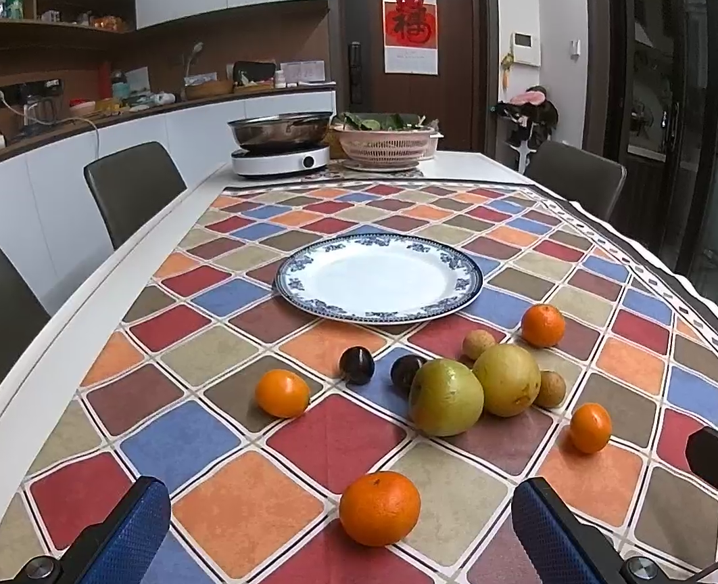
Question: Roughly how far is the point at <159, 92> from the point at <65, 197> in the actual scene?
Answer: distance from the point at <159, 92> to the point at <65, 197> is roughly 132.6 cm

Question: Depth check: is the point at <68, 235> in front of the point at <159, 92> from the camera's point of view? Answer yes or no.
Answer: yes

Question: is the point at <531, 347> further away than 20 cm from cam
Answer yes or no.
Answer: yes

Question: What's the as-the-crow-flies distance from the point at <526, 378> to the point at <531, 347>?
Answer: Measured in 3D, the distance from the point at <526, 378> to the point at <531, 347> is 10.2 cm.

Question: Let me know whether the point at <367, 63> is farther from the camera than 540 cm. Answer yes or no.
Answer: no

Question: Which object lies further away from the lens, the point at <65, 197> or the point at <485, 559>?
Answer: Comparing the point at <485, 559> and the point at <65, 197>, the more distant object is the point at <65, 197>.

